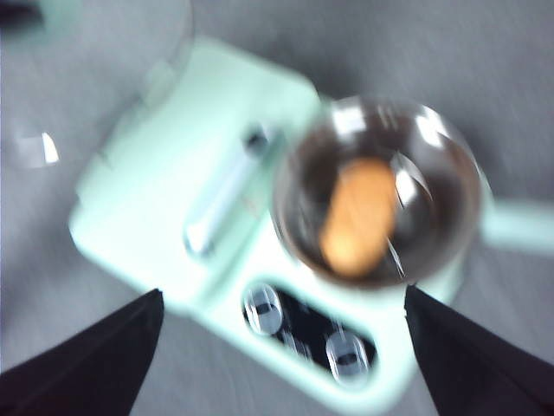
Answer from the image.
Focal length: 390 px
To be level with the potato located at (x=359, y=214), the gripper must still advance 17 cm.
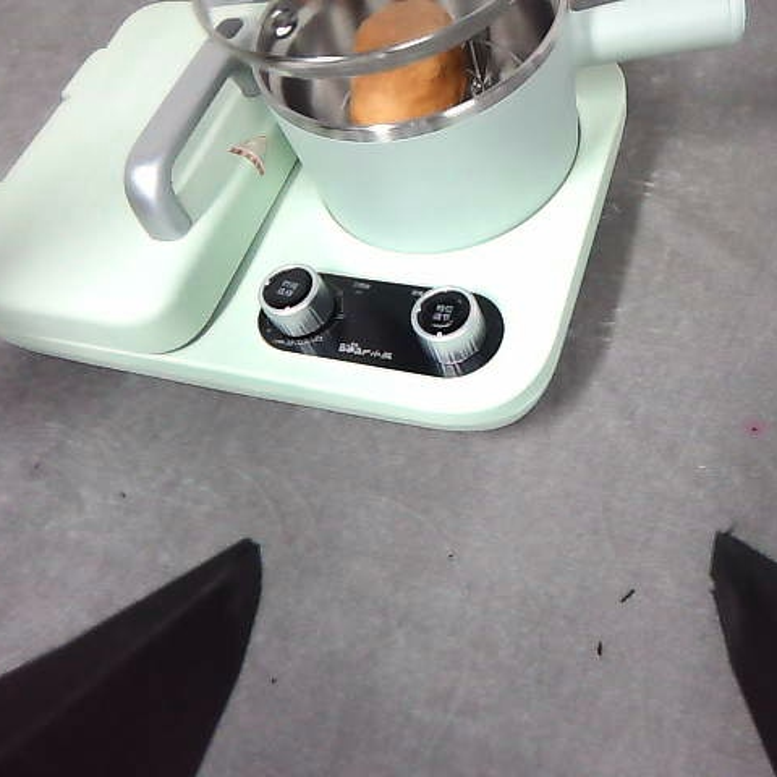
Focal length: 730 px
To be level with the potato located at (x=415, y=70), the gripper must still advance 27 cm.
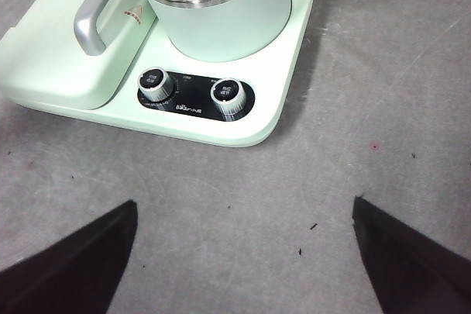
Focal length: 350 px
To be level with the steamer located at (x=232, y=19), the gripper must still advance 25 cm.
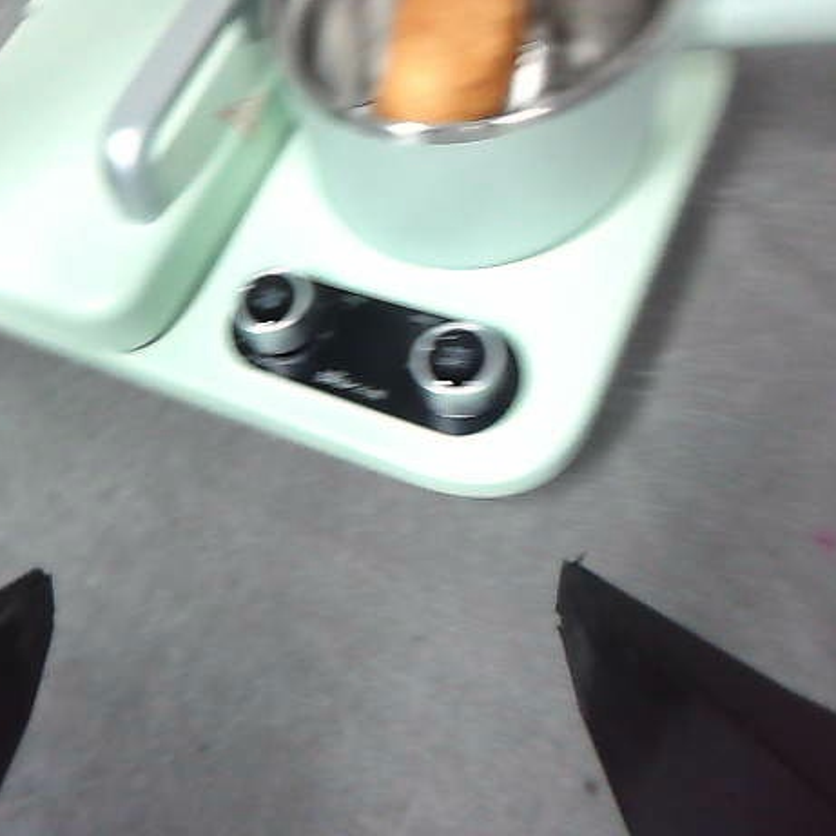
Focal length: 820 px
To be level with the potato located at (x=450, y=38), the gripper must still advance 23 cm.
